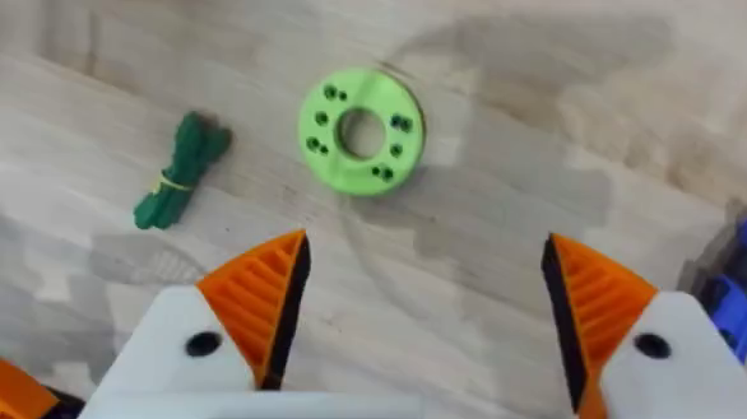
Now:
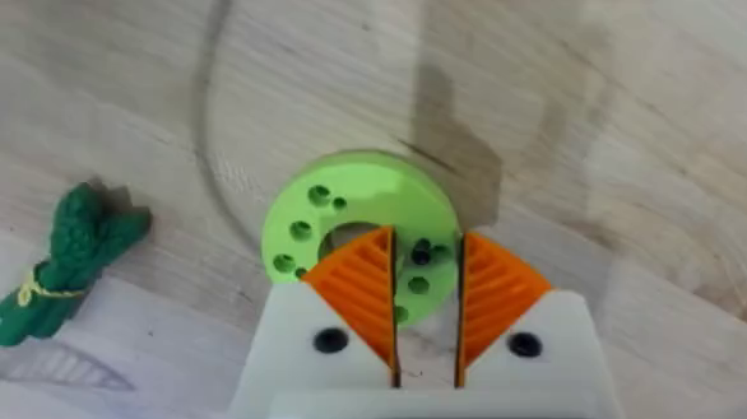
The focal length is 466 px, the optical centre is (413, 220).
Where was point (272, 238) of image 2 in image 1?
[304, 125]
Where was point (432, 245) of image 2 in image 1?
[402, 117]
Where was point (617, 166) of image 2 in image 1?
[510, 62]
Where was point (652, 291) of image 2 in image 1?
[557, 150]
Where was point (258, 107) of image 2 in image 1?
[293, 54]
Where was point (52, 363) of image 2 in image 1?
[162, 264]
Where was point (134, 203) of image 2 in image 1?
[220, 124]
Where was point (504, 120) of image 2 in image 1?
[435, 42]
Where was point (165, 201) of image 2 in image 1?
[240, 124]
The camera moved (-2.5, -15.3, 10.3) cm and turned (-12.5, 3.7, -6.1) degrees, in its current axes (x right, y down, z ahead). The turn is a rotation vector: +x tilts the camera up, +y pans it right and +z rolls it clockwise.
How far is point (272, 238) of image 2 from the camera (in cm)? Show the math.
Same point in image 1: (304, 125)
Lens distortion: small
Without the rotation = (304, 125) rotated by (12.5, -3.7, 6.1) degrees = (280, -5)
Disparity in y = -5 − 238 = -243 px
Pixels from centre = -5 − 220 = -225 px
Depth = (focal length × move down − pixels from centre × move ahead) / disparity = (466 × (-15.3) − (-225) × 10.3) / (-243) = (-7129.8 − (-2317.5)) / (-243) = -4812.3 / (-243) = 19.8 cm
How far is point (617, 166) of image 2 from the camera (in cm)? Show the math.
Same point in image 1: (510, 62)
Lens distortion: small
Without the rotation = (510, 62) rotated by (12.5, -3.7, 6.1) degrees = (511, -48)
Disparity in y = -48 − 166 = -214 px
Pixels from centre = -48 − 220 = -268 px
Depth = (focal length × move down − pixels from centre × move ahead) / disparity = (466 × (-15.3) − (-268) × 10.3) / (-214) = (-7129.8 − (-2760.4)) / (-214) = -4369.4 / (-214) = 20.4 cm
